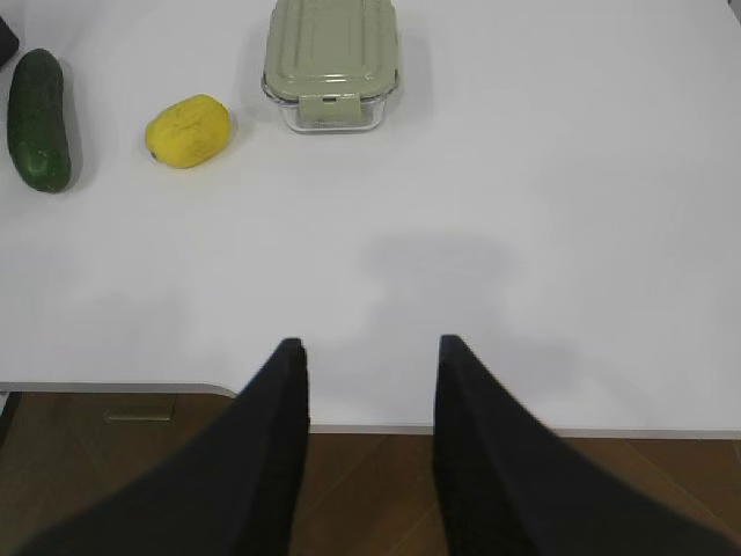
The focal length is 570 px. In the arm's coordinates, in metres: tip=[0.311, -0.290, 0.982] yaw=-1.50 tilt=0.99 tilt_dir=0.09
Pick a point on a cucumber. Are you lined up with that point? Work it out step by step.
Cucumber: at (37, 136)
Where the gripper would land, going straight down: (376, 520)
Error right in the picture ≈ -0.249 m
Error up in the picture ≈ 0.270 m
Picture right, in the arm's axes = (cos(yaw), sin(yaw)) = (cos(-1.50), sin(-1.50)) = (0.071, -0.997)
Picture up, in the arm's axes = (-sin(yaw), cos(yaw)) = (0.997, 0.071)
Move = error right · picture right + error up · picture up = -0.249 · (0.071, -0.997) + 0.270 · (0.997, 0.071) = (0.252, 0.267) m
New position = tip + move = (0.311, -0.290) + (0.252, 0.267) = (0.563, -0.023) m
Length of the move = √(0.252² + 0.267²) = 0.367 m
Lined up (within 0.02 m)? 0.367 ≥ 0.02, so no
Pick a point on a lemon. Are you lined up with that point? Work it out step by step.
Lemon: at (189, 132)
Where the gripper would land, going straight down: (376, 520)
Error right in the picture ≈ -0.134 m
Error up in the picture ≈ 0.269 m
Picture right, in the arm's axes = (cos(yaw), sin(yaw)) = (cos(-1.50), sin(-1.50)) = (0.071, -0.997)
Picture up, in the arm's axes = (-sin(yaw), cos(yaw)) = (0.997, 0.071)
Move = error right · picture right + error up · picture up = -0.134 · (0.071, -0.997) + 0.269 · (0.997, 0.071) = (0.259, 0.153) m
New position = tip + move = (0.311, -0.290) + (0.259, 0.153) = (0.570, -0.137) m
Length of the move = √(0.259² + 0.153²) = 0.301 m
Lined up (within 0.02 m)? 0.301 ≥ 0.02, so no
